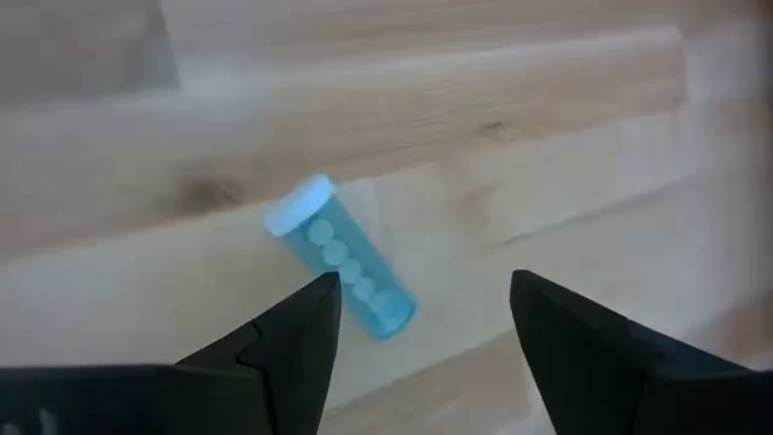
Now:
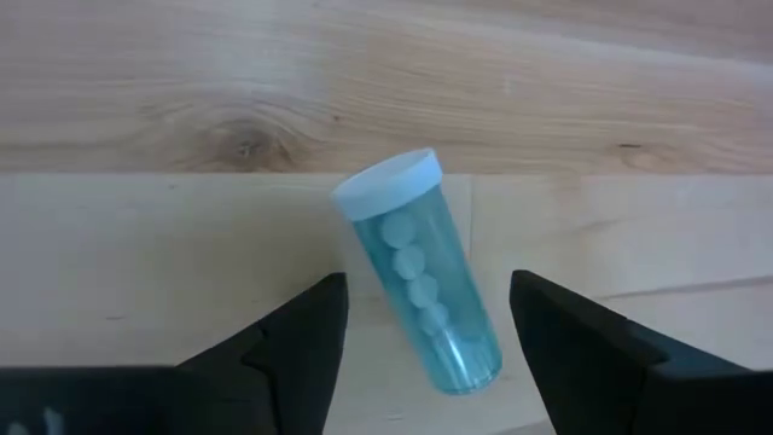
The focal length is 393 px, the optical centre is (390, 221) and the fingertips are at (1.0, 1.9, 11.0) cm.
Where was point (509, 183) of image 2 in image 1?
[403, 176]
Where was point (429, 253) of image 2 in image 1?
[349, 242]
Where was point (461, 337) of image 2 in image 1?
[386, 299]
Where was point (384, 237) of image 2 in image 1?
[310, 239]
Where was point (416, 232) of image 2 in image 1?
[334, 230]
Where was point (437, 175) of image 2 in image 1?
[330, 190]
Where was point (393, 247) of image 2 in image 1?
[318, 244]
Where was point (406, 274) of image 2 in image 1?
[332, 262]
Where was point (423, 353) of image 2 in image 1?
[359, 315]
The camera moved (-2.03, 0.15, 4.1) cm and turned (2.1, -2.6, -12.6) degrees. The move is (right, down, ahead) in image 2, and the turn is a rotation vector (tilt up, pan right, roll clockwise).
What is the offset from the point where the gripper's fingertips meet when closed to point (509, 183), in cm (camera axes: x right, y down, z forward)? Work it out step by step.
Same point in image 1: (403, 176)
Lens distortion: small
Corrected for the turn = (403, 176) rotated by (-2.1, 2.6, 12.6) degrees = (429, 196)
Shift in x = 429 − 509 = -80 px
Pixels from centre = 429 − 390 = 39 px
Depth = (focal length × move right − pixels from centre × move ahead) ÷ shift = (393 × (-2.03) − 39 × 4.1) ÷ (-80) = (-797.79 − 159.9) ÷ (-80) = -957.69 ÷ (-80) = 12.0 cm
Right of the camera = (x − centre x) × depth ÷ focal length = (509 − 390) × 12.0 ÷ 393 = 3.6 cm
Down from the camera = (y − centre y) × depth ÷ focal length = (183 − 221) × 12.0 ÷ 393 = -1.2 cm
From the fingertips = (right, down, depth) − fingertips = (3.6, -1.2, 12.0) − (1.0, 1.9, 11.0) = (2.6, -3.1, 1.0) cm
Would closing now pinch that exact spot? no
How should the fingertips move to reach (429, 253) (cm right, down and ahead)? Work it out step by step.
Same point in image 1: (349, 242)
Lens distortion: small
Corrected for the turn = (349, 242) rotated by (-2.1, 2.6, 12.6) degrees = (362, 249)
Shift in x = 362 − 429 = -67 px
Pixels from centre = 362 − 390 = -28 px
Depth = (focal length × move right − pixels from centre × move ahead) ÷ shift = (393 × (-2.03) − (-28) × 4.1) ÷ (-67) = (-797.79 − (-114.8)) ÷ (-67) = -682.99 ÷ (-67) = 10.2 cm
Right of the camera = (x − centre x) × depth ÷ focal length = (429 − 390) × 10.2 ÷ 393 = 1.0 cm
Down from the camera = (y − centre y) × depth ÷ focal length = (253 − 221) × 10.2 ÷ 393 = 0.8 cm
From the fingertips = (right, down, depth) − fingertips = (1.0, 0.8, 10.2) − (1.0, 1.9, 11.0) = (0.0, -1.1, -0.8) cm
Would closing now pinch that exact spot? maybe
